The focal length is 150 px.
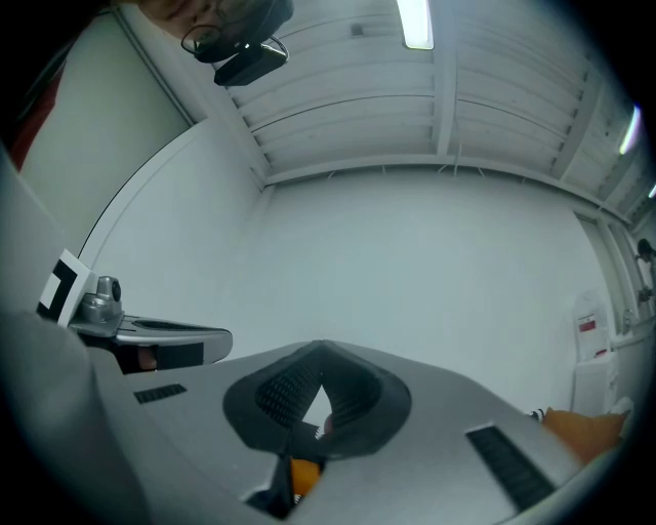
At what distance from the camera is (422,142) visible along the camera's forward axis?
1179mm

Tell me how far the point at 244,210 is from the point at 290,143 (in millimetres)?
894

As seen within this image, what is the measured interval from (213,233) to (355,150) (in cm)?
160.3

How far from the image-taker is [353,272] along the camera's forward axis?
101.8 cm

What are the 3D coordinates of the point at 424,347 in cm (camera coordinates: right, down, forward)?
(53.1, 45.5, 69.9)

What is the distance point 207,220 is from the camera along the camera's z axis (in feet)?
3.53

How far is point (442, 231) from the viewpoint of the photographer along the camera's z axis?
3.215ft

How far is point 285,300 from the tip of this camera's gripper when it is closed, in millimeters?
1004

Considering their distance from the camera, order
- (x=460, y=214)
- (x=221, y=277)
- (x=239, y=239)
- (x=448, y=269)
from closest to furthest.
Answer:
(x=448, y=269)
(x=460, y=214)
(x=221, y=277)
(x=239, y=239)

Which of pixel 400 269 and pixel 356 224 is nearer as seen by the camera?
pixel 400 269

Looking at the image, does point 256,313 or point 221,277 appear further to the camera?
point 221,277

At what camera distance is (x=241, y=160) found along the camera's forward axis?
1.34m

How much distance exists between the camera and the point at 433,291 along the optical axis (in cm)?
82.1

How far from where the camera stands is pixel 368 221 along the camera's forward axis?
1.18 meters

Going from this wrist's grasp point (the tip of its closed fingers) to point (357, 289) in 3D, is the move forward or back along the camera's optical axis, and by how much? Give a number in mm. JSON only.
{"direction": "forward", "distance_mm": 851}

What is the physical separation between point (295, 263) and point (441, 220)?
3.873ft

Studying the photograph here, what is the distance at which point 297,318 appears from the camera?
0.97 meters

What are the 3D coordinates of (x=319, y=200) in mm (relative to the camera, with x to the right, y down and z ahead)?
(-75, -620, 1459)

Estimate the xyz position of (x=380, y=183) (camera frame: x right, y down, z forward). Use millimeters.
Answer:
(526, -786, 1370)

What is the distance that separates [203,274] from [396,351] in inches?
57.50

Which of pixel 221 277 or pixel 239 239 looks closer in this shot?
pixel 221 277

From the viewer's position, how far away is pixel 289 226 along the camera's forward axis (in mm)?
1391

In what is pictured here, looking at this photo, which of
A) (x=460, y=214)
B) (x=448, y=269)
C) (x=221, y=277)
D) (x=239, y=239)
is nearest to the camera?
(x=448, y=269)

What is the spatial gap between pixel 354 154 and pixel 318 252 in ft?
3.70

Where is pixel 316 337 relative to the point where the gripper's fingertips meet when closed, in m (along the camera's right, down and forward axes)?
(-0.058, 0.396, 0.772)

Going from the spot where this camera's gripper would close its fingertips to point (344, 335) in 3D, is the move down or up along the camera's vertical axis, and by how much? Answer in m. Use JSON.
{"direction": "down", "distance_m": 0.366}

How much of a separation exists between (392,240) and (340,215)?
1.590 ft
